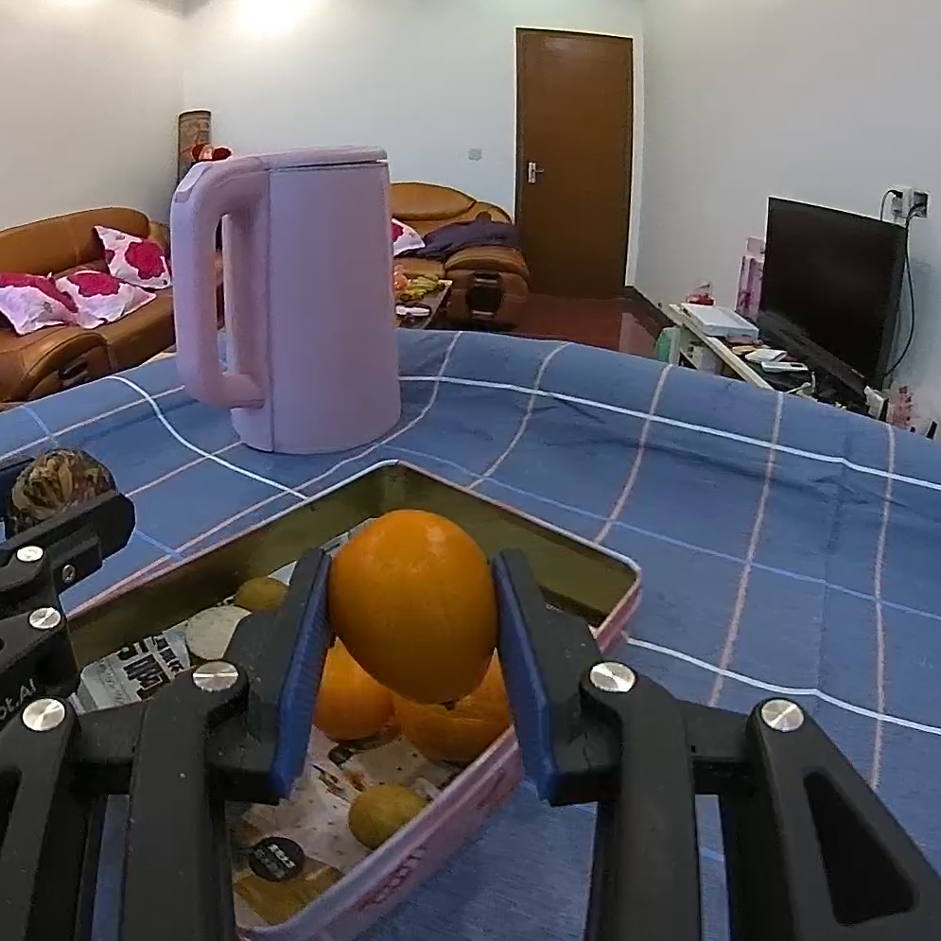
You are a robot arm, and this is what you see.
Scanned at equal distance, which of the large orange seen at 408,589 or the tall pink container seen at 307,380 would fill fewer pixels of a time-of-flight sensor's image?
The large orange.

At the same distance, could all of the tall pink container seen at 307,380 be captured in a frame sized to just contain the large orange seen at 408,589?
No.

